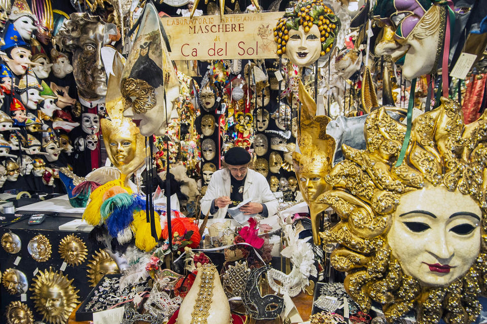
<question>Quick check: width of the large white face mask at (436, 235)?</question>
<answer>7.6 inches or so.</answer>
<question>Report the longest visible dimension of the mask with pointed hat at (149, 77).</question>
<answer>14.2 inches end to end.</answer>
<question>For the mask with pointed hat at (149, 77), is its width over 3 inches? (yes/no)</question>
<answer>yes</answer>
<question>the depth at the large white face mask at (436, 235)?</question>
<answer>I'd estimate 29.1 inches.</answer>
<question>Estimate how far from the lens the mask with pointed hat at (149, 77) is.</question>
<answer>About 37.4 inches from the camera.</answer>
